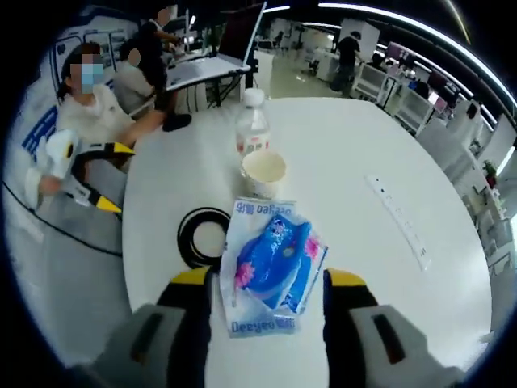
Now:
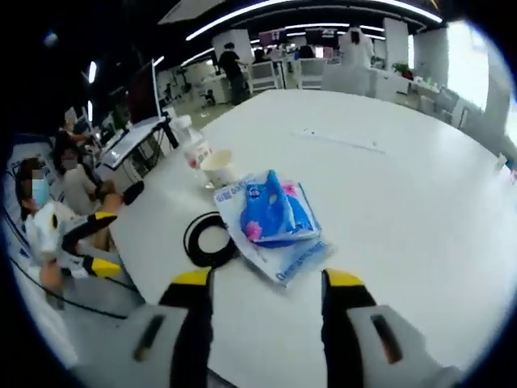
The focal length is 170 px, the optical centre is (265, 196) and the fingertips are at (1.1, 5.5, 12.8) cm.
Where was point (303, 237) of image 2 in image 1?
[281, 310]
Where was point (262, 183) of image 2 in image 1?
[293, 224]
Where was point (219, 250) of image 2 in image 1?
[208, 256]
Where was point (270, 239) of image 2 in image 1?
[251, 293]
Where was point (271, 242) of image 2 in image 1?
[251, 295]
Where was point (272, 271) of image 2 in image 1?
[232, 316]
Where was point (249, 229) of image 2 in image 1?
[241, 269]
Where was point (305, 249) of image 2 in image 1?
[275, 317]
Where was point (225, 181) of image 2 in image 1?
[258, 192]
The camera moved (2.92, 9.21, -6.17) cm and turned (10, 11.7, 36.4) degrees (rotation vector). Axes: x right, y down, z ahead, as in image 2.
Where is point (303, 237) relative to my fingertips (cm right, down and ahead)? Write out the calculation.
Same point in image 1: (281, 310)
Lens distortion: too large to triangulate
Depth ≈ 23.5 cm
Right of the camera ≈ 5.4 cm
Down from the camera ≈ 6.0 cm
From the fingertips = (right, down, depth) - fingertips = (5.4, 6.0, 23.5) - (1.1, 5.5, 12.8) = (4.3, 0.5, 10.7) cm
If I closed now, would that point be between the fingertips? no
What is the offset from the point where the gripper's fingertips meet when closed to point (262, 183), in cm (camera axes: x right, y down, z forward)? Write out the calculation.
Same point in image 1: (293, 224)
Lens distortion: small
With the camera's turn undone = (293, 224) rotated by (-10, -11.7, -36.4) degrees = (281, 241)
Shift in y = 241 - 183 = 58 px
Pixels from centre = 241 - 196 = 45 px
Depth = (focal length · move down - pixels from centre · move ahead) / shift = (170 · 9.21 - 45 · (-6.17)) / 58 = (1565.7 - (-277.65)) / 58 = 1843.35 / 58 = 31.8 cm
Right of the camera ≈ -0.5 cm
Down from the camera ≈ -2.3 cm
From the fingertips = (right, down, depth) - fingertips = (-0.5, -2.3, 31.8) - (1.1, 5.5, 12.8) = (-1.6, -7.8, 19.0) cm
If I closed now, would that point be between the fingertips? no
